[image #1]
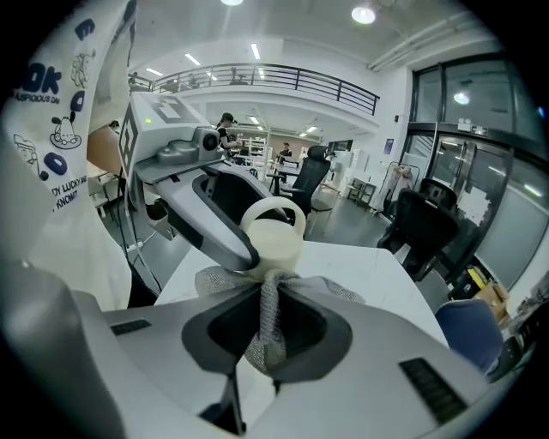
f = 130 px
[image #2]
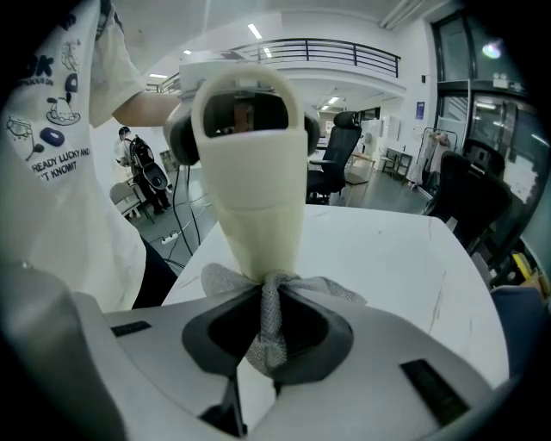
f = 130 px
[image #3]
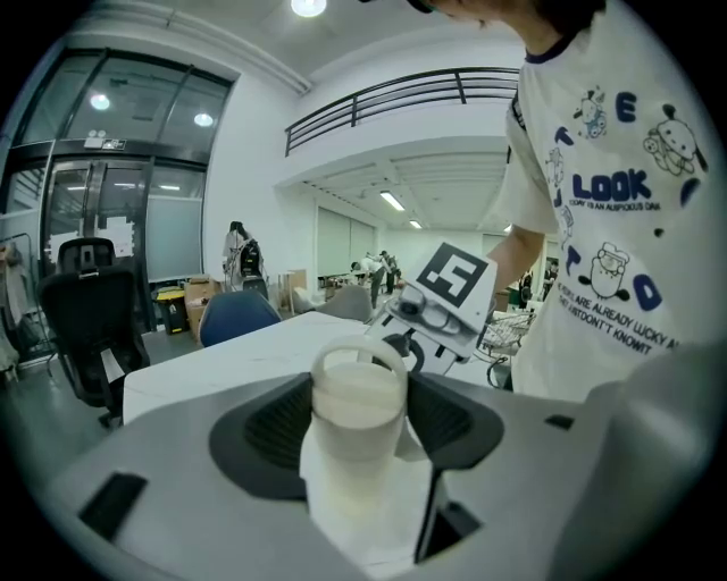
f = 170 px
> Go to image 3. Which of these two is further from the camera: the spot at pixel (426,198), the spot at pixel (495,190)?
the spot at pixel (426,198)
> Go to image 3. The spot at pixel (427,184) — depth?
around 2.96 meters
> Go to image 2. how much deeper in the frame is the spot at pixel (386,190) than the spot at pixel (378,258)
around 1.90 meters
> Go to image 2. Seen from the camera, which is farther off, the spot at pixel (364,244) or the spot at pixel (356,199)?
the spot at pixel (356,199)
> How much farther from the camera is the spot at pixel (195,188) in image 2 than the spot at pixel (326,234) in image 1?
0.54 meters
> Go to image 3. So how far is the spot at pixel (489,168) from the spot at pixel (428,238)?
around 2.82 meters
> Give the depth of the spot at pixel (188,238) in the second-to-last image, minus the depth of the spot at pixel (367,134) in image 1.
-1.77 meters
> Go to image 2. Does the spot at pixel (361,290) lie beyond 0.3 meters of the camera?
no
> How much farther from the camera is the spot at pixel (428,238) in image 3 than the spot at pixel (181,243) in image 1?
3.48 meters
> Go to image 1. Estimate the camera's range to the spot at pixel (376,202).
around 2.81 meters
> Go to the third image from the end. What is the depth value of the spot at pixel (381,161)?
around 2.69 meters
